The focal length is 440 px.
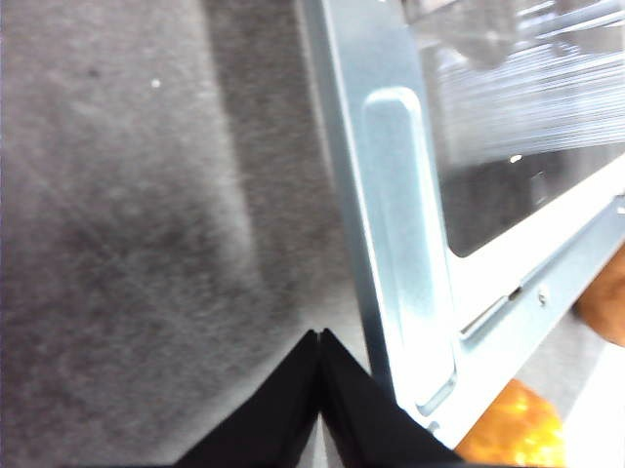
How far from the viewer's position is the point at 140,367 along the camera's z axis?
4.01 inches

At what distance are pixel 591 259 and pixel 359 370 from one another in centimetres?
13.3

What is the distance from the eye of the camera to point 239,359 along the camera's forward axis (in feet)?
0.396

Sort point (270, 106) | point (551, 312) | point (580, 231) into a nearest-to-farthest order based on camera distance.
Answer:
point (270, 106) < point (551, 312) < point (580, 231)

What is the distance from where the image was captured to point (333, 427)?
9.4 cm

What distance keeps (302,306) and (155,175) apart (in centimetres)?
5.8

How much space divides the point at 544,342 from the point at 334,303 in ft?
0.637

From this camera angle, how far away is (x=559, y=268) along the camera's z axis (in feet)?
0.512

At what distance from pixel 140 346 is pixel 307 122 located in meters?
0.079

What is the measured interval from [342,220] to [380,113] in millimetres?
60

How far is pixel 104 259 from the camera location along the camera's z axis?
97 millimetres

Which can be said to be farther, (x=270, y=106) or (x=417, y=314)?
(x=270, y=106)

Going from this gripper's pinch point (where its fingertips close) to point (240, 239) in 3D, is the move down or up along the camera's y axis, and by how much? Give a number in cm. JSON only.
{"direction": "up", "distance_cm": 2.8}

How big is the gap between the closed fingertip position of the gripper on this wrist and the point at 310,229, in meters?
0.035

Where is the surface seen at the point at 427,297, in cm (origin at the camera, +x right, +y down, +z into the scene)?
(2.4, 1.4, 10.0)

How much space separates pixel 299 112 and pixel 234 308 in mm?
62

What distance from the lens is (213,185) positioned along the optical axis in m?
0.115

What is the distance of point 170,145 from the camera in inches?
4.21

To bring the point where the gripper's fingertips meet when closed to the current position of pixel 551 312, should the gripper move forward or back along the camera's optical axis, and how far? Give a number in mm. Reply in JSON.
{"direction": "forward", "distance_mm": 26}

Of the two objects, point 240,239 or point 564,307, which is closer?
point 240,239

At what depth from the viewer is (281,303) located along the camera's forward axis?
0.429 feet

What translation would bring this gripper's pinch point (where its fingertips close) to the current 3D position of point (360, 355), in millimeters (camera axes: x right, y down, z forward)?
(13, 13, 31)

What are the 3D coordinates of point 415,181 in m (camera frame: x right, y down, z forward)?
(0.021, -0.012, 0.098)

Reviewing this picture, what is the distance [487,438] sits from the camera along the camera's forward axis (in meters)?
0.150

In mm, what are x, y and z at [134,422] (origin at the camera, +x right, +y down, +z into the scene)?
(-42, 43, 101)

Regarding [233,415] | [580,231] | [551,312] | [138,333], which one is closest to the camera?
[233,415]
